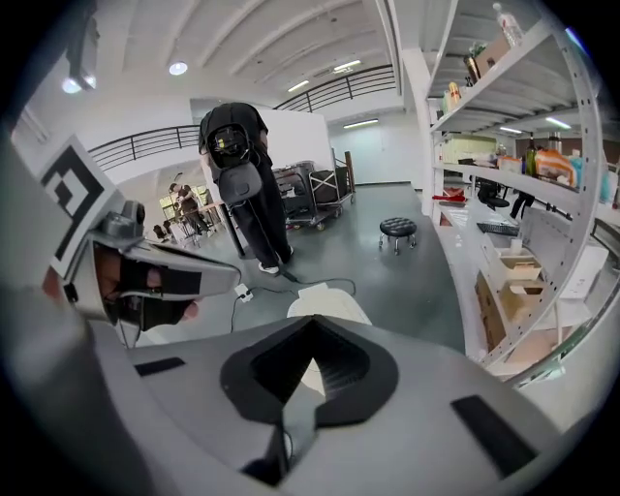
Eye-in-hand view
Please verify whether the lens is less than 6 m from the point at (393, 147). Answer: yep
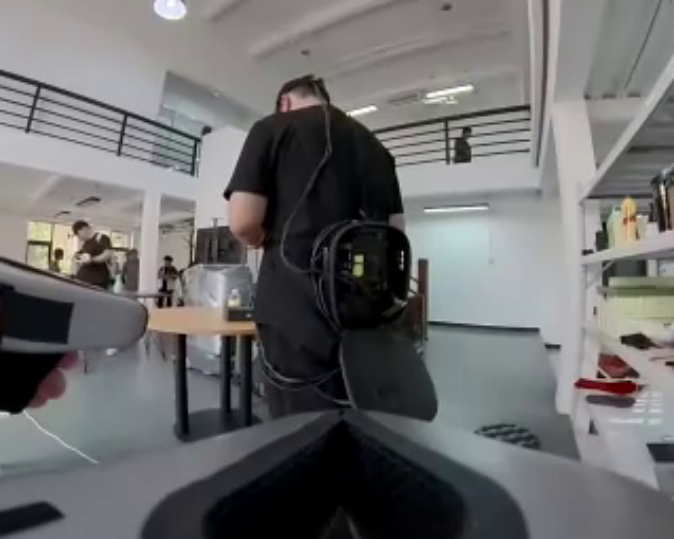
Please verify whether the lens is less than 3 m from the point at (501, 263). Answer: nope
